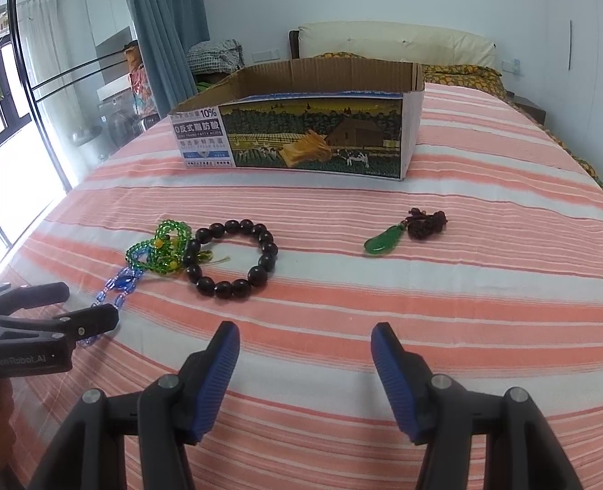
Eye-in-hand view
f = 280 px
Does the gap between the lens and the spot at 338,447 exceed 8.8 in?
no

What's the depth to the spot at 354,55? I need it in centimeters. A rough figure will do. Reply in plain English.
The estimated depth of the spot at 354,55 from the camera is 176 cm.

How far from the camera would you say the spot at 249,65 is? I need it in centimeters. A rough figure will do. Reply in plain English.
Relative to the camera, the spot at 249,65 sits at a depth of 224 cm.

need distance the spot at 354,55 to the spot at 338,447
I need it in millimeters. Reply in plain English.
Going straight from the spot at 354,55 to the spot at 338,447 covers 2304 mm.

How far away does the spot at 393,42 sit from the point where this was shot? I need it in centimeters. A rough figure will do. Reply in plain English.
The depth of the spot at 393,42 is 169 cm.

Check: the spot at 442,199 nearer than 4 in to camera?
no

